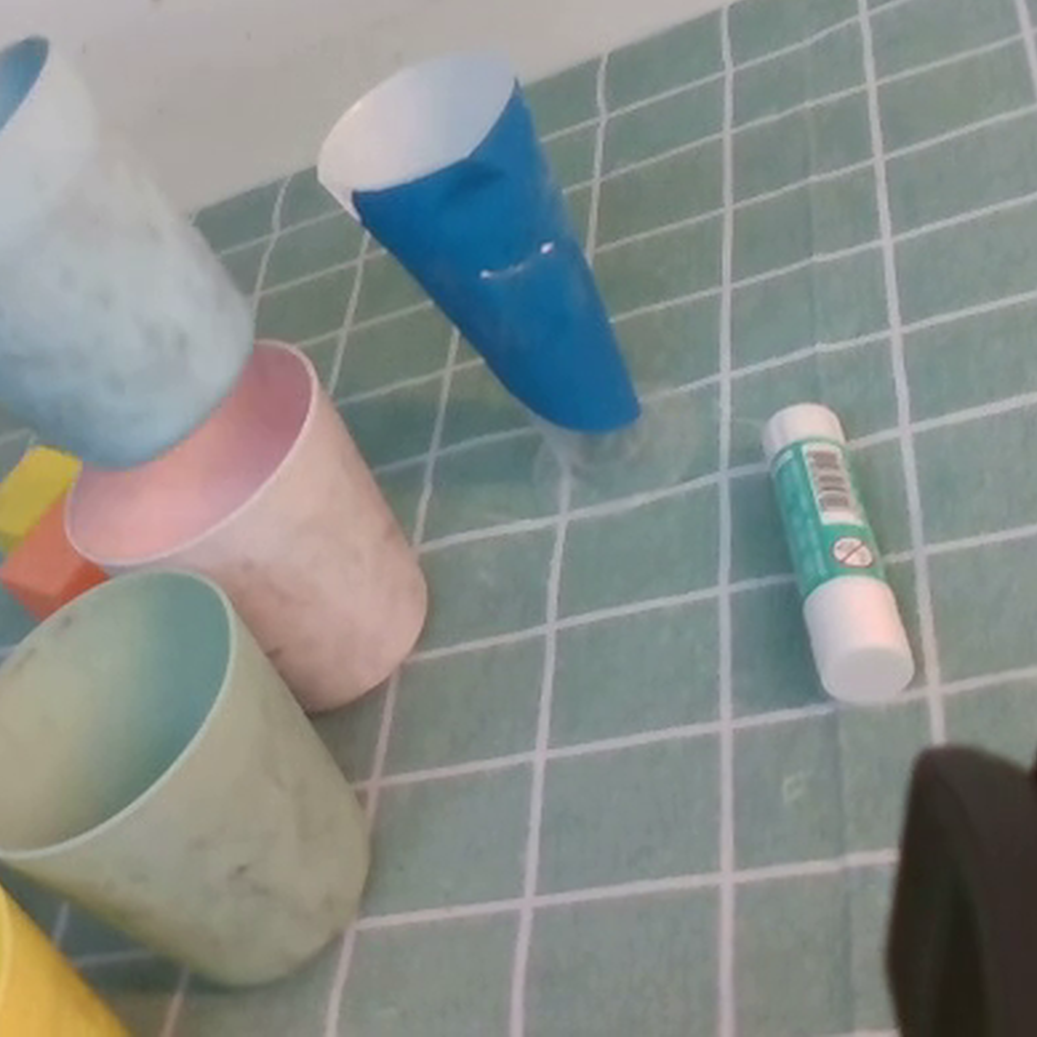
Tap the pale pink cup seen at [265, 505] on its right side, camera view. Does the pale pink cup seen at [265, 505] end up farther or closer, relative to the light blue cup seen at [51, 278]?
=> closer
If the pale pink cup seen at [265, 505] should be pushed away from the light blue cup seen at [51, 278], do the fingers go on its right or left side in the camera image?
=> left
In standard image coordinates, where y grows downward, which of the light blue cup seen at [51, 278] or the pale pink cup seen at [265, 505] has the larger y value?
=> the pale pink cup
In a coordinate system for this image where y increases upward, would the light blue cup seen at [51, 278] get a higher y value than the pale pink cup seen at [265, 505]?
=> yes
